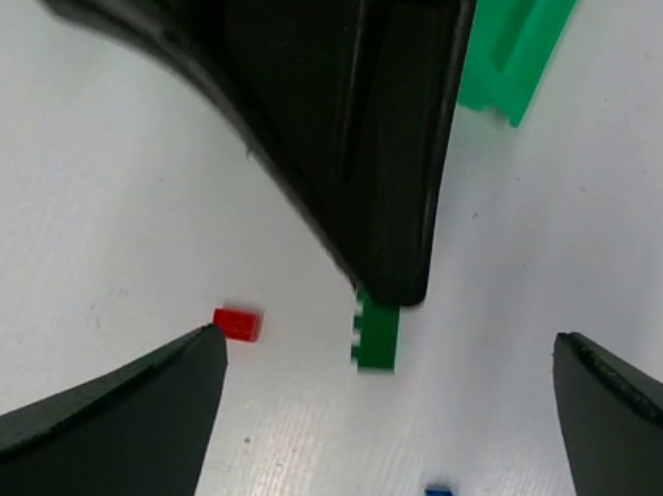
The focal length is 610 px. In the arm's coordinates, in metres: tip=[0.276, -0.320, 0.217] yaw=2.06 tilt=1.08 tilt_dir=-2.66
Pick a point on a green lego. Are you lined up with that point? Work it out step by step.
Green lego: pixel (376, 323)
Going straight down, the gripper lands at: (399, 369)
Gap right in the image ≈ -0.003 m
Gap up in the image ≈ 0.005 m
Image right, in the arm's axes = (cos(yaw), sin(yaw)) = (cos(2.06), sin(2.06)) = (-0.470, 0.883)
Image up, in the arm's axes = (-sin(yaw), cos(yaw)) = (-0.883, -0.470)
Move = gap right × image right + gap up × image up = -0.003 × (-0.470, 0.883) + 0.005 × (-0.883, -0.470) = (-0.003, -0.005) m
New position = tip + move = (0.276, -0.320) + (-0.003, -0.005) = (0.273, -0.325) m
Length of the move = √((-0.003)² + (-0.005)²) = 0.006 m
Lined up (within 0.02 m)? 0.006 < 0.02, so yes
